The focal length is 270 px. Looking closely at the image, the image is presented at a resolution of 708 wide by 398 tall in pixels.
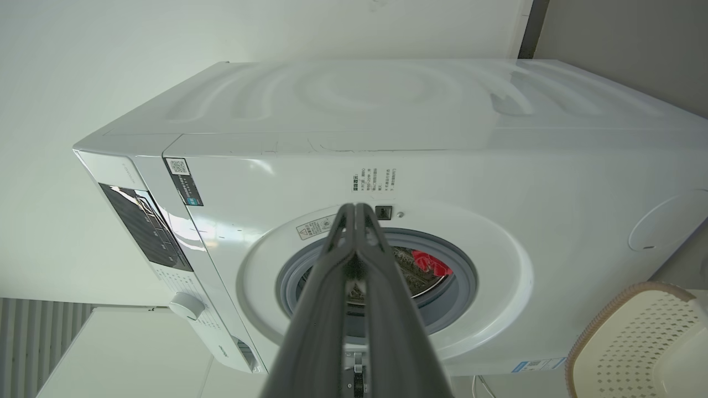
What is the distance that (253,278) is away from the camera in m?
0.437

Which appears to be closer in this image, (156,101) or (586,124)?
(586,124)

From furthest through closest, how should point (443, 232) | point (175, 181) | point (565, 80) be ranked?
point (565, 80) → point (443, 232) → point (175, 181)

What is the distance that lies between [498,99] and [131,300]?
2029 mm

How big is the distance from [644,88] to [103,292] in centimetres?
231.8

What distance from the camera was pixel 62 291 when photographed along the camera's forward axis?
1466 mm

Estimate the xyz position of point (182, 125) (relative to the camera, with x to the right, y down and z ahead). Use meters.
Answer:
(-0.214, -0.089, 0.340)

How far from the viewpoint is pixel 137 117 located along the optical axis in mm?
361

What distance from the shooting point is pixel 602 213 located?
335 millimetres

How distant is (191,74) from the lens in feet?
2.643

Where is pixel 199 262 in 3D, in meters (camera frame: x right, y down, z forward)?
(-0.223, 0.098, 0.396)

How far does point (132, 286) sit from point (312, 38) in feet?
5.218

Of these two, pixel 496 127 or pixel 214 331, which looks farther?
pixel 214 331

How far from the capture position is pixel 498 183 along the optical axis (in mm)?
306

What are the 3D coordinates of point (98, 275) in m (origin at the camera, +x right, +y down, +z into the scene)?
(-1.346, 0.425, 1.391)

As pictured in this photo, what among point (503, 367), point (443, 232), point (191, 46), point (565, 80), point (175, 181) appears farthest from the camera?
point (191, 46)

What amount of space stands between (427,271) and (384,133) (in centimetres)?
43.1

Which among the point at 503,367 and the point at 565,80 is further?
the point at 503,367

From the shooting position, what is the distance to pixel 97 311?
5.197 feet

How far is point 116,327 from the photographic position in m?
1.508

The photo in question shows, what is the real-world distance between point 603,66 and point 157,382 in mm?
2036

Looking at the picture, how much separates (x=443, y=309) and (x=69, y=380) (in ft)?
5.988

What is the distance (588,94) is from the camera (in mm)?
446
